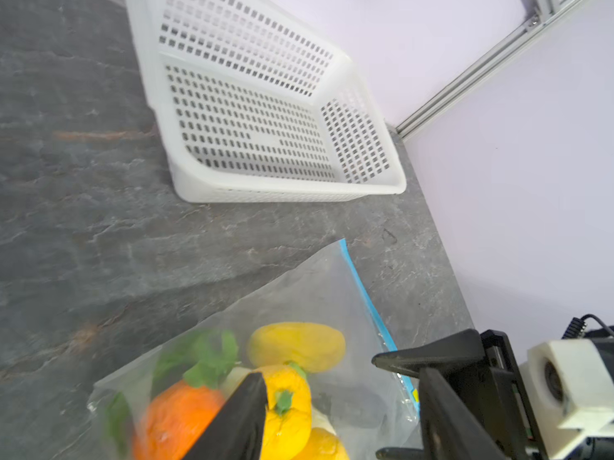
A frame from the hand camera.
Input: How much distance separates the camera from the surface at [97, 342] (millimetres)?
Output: Close to 235 millimetres.
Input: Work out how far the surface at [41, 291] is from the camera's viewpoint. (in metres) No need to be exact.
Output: The surface at [41, 291] sits about 0.23 metres away.
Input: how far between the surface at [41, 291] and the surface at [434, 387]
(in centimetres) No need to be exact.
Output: Looks like 27 centimetres.
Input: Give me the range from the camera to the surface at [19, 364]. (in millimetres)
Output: 209 millimetres from the camera.
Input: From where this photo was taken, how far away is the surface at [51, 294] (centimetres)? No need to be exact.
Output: I'd say 23 centimetres.
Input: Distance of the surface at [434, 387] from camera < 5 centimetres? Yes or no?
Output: no
